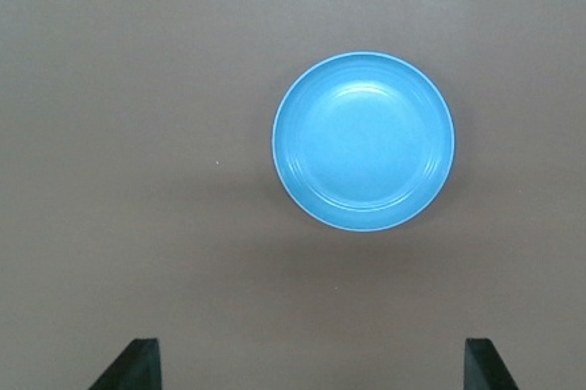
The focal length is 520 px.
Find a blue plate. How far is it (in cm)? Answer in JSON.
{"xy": [364, 141], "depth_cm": 57.7}
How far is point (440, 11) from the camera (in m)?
0.559
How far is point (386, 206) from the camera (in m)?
0.581
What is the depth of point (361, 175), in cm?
58.2
